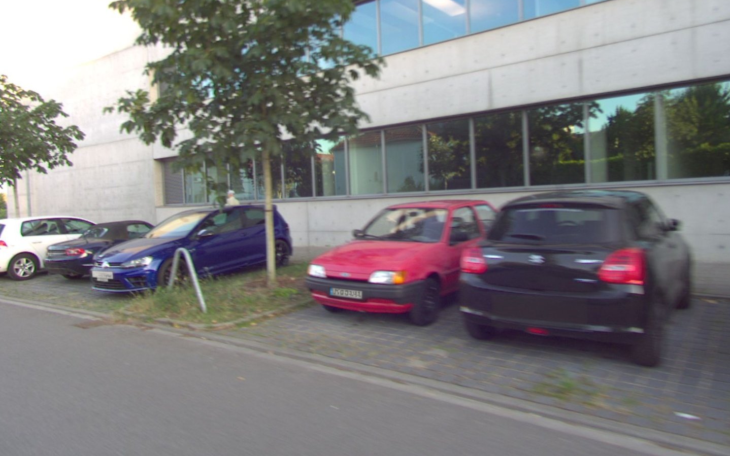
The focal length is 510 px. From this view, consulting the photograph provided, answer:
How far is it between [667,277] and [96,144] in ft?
71.9

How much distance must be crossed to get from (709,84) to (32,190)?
26.5m

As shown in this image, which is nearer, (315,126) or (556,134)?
(315,126)

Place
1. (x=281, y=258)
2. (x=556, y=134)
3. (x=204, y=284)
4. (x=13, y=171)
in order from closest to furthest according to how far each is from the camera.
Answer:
(x=204, y=284)
(x=281, y=258)
(x=13, y=171)
(x=556, y=134)

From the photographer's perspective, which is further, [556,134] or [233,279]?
[556,134]

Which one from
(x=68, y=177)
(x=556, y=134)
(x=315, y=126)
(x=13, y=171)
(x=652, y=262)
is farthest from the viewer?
(x=68, y=177)

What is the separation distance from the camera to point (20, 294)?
9.59 metres

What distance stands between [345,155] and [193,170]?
6921 millimetres

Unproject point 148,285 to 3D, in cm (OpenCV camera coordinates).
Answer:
(-360, 93, 827)

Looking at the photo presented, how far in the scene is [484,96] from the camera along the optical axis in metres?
11.5

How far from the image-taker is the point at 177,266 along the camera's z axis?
862 centimetres

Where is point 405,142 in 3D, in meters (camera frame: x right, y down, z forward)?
(3.27, -6.73, 40.76)

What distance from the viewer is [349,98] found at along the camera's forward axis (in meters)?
7.04

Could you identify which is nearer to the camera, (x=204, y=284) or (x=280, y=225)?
(x=204, y=284)

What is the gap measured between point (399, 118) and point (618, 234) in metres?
8.96

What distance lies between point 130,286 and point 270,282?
2.32 meters

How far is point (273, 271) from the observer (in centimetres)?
1017

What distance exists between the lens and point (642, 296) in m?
4.14

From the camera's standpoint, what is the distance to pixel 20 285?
1096cm

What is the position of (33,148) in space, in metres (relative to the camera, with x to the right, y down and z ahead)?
(-8.82, -2.05, 12.89)

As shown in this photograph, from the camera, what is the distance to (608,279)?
4.23 meters

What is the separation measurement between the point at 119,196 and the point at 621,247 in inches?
779

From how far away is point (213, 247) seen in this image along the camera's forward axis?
931cm
